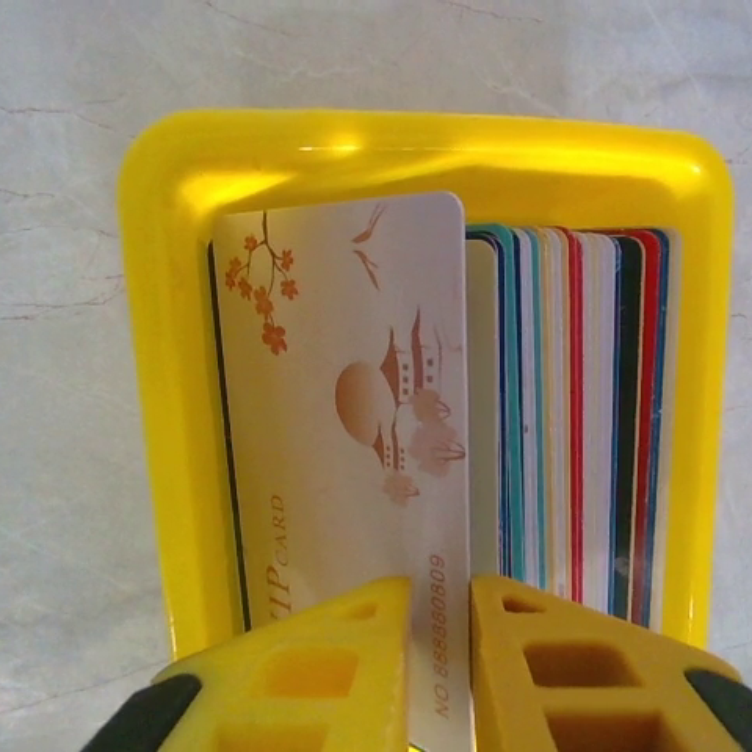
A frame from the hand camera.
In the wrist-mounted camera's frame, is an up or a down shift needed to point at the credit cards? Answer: Up
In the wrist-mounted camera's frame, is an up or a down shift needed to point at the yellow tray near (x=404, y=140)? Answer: Up
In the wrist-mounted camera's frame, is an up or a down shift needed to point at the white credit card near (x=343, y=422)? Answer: Up
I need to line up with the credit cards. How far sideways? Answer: 2.6 centimeters to the right
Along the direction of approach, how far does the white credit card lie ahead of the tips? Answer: 1.5 centimeters
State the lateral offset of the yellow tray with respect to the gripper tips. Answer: 0.7 centimeters to the left
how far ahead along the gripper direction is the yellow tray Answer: 6.0 centimeters
